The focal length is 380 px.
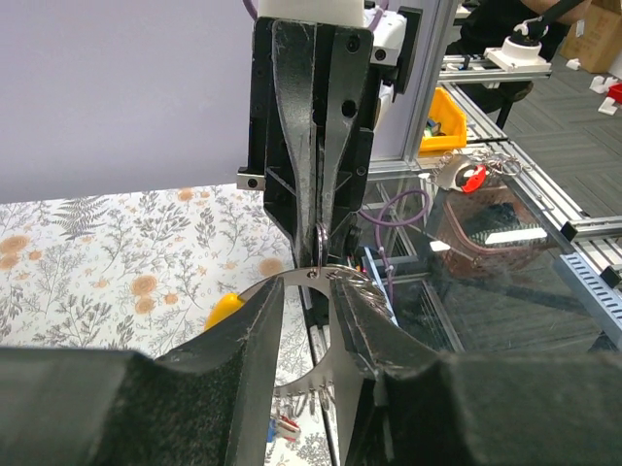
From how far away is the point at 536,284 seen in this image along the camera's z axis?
2.062ft

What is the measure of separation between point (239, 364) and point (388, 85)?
21.20 inches

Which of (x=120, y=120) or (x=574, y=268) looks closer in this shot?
(x=574, y=268)

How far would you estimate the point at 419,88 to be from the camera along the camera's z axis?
0.754 m

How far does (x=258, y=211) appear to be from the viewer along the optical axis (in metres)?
0.726

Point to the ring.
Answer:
(306, 389)

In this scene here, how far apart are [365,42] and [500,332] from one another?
1.676 ft

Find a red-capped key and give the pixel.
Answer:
(284,427)

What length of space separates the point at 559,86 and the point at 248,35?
12.751 feet

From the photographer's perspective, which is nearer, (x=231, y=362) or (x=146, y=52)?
(x=231, y=362)

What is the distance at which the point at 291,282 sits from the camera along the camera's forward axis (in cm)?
16.0

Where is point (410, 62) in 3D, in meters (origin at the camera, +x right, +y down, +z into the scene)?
(0.137, -0.248, 0.530)

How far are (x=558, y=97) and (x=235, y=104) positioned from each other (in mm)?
3621

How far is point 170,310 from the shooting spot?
0.565 metres

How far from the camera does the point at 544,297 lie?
0.611 metres

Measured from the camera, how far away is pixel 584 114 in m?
3.103

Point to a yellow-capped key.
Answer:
(225,311)

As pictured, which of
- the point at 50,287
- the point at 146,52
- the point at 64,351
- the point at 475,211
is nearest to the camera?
the point at 64,351

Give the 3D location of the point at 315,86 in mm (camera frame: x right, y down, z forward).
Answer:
(1, -76, 188)

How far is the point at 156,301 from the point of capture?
57.5cm
